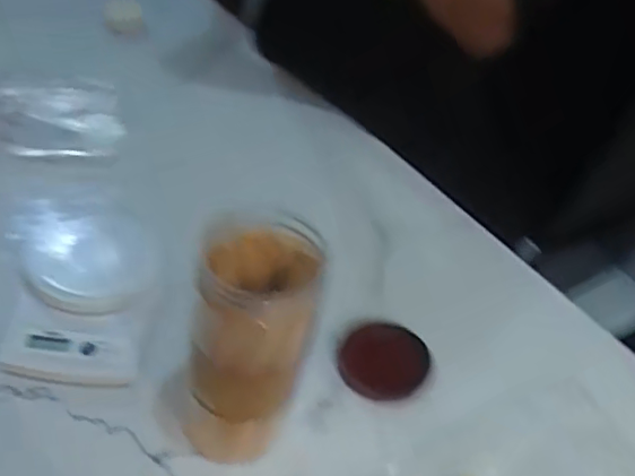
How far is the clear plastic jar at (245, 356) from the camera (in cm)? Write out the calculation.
Opposite edges: (266, 221), (234, 463)
Actual span: about 18.5 cm
Apparent span = sqrt((266 - 234)^2 + (463 - 221)^2) = 244 px
Focal length: about 660 px
Distance = focal length * actual span / apparent span = 660 * 18.5 / 244 = 50.0 cm
